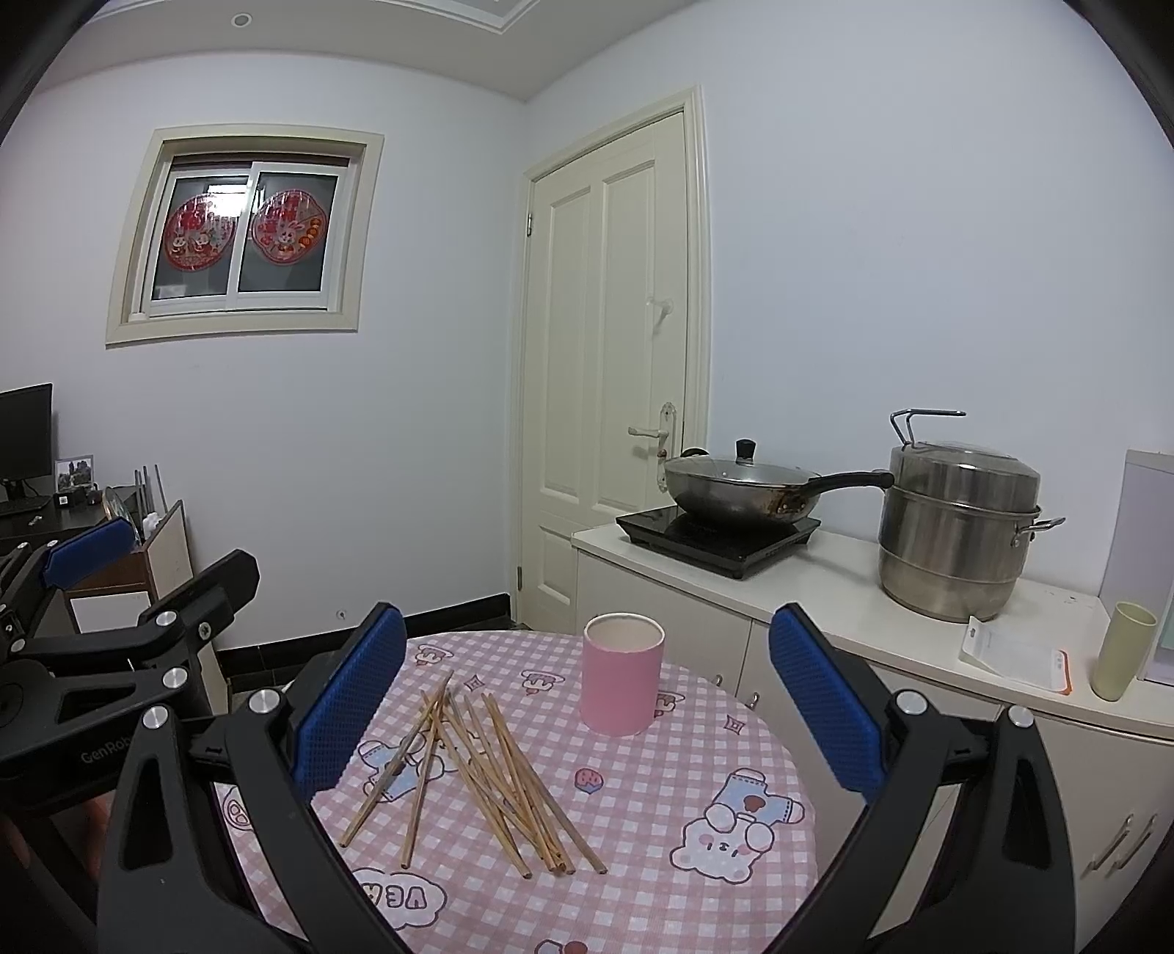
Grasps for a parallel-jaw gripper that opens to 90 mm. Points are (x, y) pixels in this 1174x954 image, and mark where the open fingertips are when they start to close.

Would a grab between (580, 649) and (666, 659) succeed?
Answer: Yes

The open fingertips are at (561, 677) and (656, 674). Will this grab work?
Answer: No

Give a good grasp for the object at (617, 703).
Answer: [[578, 653], [666, 659]]

